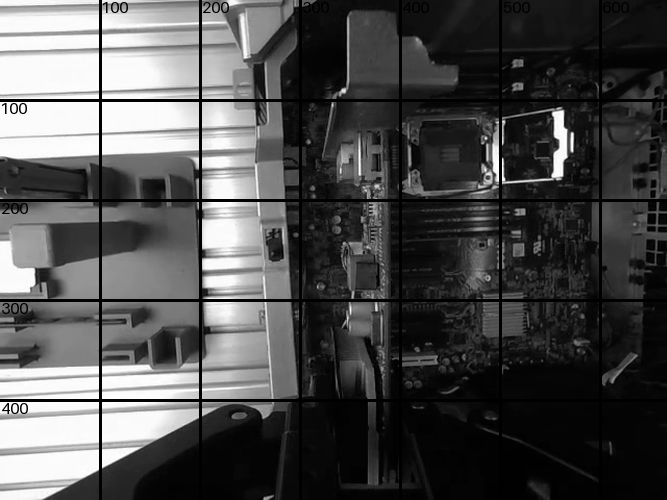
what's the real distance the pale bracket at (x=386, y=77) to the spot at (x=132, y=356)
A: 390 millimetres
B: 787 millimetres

A

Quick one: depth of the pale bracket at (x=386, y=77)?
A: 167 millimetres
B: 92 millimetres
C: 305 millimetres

B

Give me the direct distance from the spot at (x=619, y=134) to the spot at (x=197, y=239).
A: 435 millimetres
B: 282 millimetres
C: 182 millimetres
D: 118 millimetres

A

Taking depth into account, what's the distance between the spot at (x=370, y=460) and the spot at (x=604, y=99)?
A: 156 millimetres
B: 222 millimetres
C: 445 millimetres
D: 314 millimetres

C

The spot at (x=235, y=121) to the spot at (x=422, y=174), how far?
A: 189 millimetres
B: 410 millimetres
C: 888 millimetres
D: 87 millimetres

A

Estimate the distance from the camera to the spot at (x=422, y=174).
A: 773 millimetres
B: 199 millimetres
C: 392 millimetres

C

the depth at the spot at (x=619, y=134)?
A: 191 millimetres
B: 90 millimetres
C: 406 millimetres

C

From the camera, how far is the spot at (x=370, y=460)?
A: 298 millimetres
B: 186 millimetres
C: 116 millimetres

C

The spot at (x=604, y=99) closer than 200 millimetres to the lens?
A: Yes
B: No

B

